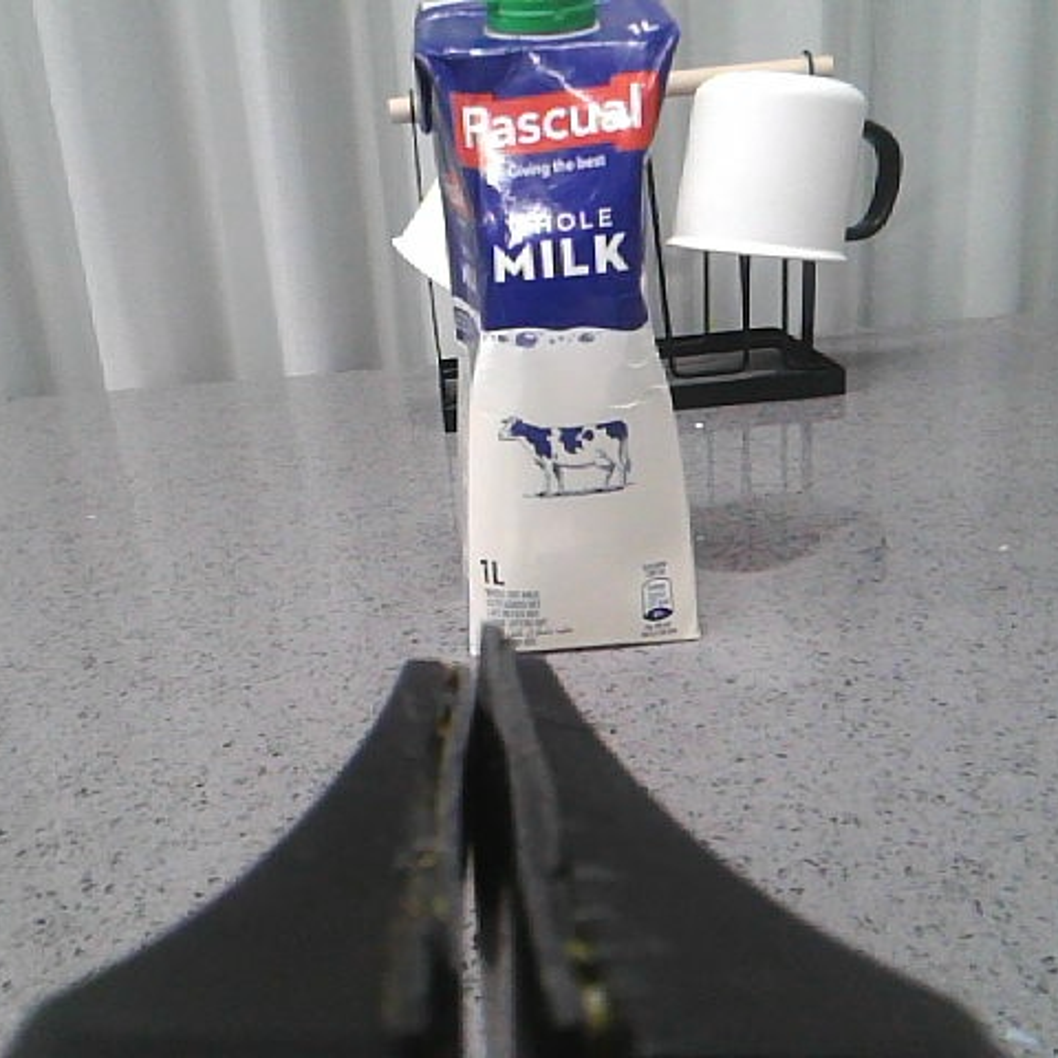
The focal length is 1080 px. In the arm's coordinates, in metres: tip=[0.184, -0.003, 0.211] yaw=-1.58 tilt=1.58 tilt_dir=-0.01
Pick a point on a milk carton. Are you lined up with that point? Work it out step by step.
Milk carton: at (563, 333)
Going straight down, the gripper lands: below the image
Error right in the image ≈ 0.028 m
Error up in the image ≈ 0.203 m
Image right, in the arm's axes = (cos(yaw), sin(yaw)) = (cos(-1.58), sin(-1.58)) = (-0.009, -1.000)
Image up, in the arm's axes = (-sin(yaw), cos(yaw)) = (1.000, -0.009)
Move = error right × image right + error up × image up = 0.028 × (-0.009, -1.000) + 0.203 × (1.000, -0.009) = (0.203, -0.030) m
Target = tip + move = (0.184, -0.003) + (0.203, -0.030) = (0.387, -0.033) m
Distance to move = √(0.203² + (-0.030)²) = 0.205 m
Lined up (within 0.02 m)? 0.205 ≥ 0.02, so no
